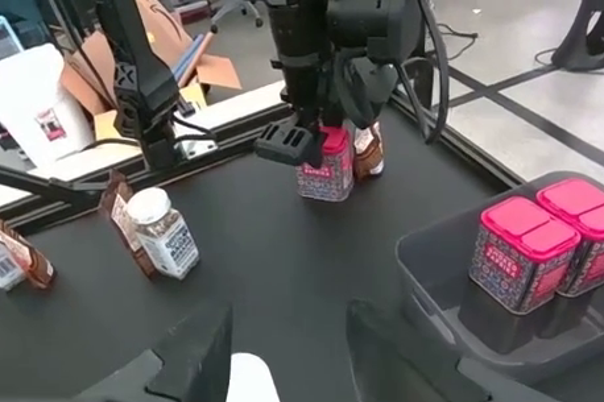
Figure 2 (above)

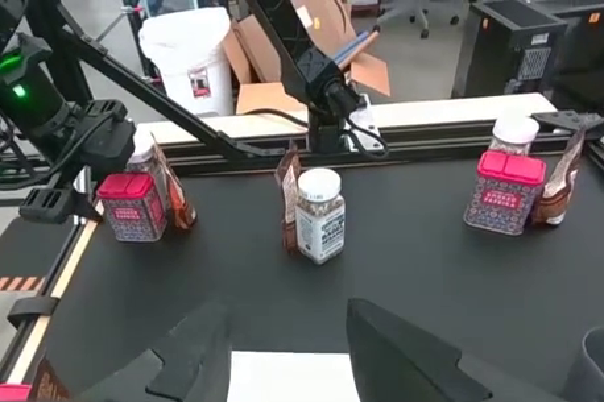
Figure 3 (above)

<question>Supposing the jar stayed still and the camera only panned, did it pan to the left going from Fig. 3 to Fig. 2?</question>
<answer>no</answer>
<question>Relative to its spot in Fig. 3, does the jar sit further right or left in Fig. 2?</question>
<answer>left</answer>
